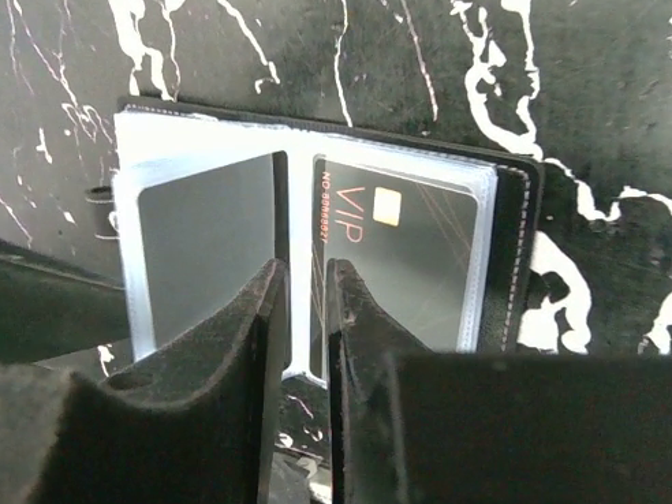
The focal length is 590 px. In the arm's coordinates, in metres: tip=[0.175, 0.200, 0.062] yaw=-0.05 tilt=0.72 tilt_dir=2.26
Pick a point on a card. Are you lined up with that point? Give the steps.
Card: at (395, 223)
Going straight down, the gripper lands at: (384, 212)
Offset right in the picture ≈ 0.003 m
Offset up in the picture ≈ -0.004 m
Picture right, in the arm's axes = (cos(yaw), sin(yaw)) = (cos(-0.05), sin(-0.05)) = (0.999, -0.050)
Picture up, in the arm's axes = (-sin(yaw), cos(yaw)) = (0.050, 0.999)
Move = offset right × picture right + offset up × picture up = 0.003 × (0.999, -0.050) + (-0.004) × (0.050, 0.999) = (0.003, -0.004) m
New position = tip + move = (0.175, 0.200) + (0.003, -0.004) = (0.178, 0.196) m
Length of the move = √(0.003² + (-0.004)²) = 0.005 m
Lined up (within 0.02 m)? 0.005 < 0.02, so yes
